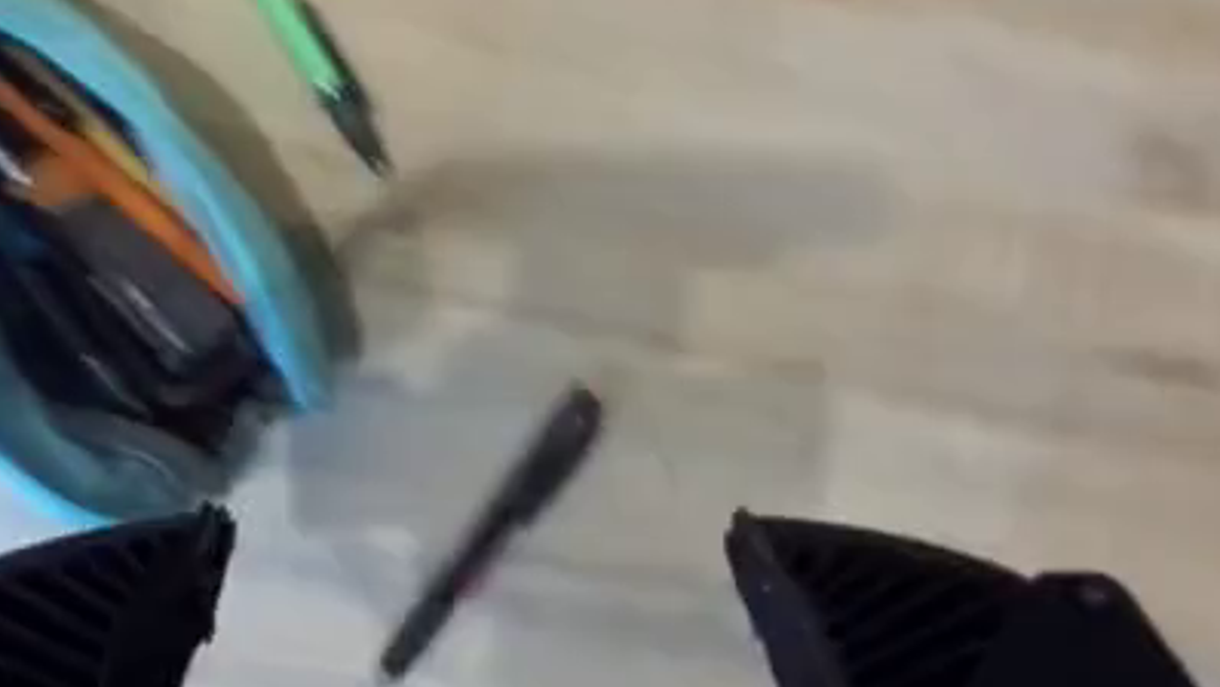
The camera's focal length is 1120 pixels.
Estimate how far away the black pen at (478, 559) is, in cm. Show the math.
True size ≈ 13.1 cm
Edges: (391, 682), (595, 398)
Apparent size = sqrt((595 - 391)^2 + (682 - 398)^2) = 350 px
Depth = focal length * true size / apparent size = 1120 * 13.1 / 350 = 41.9 cm
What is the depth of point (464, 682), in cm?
42.9
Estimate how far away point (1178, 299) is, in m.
0.417
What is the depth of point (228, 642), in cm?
42.2
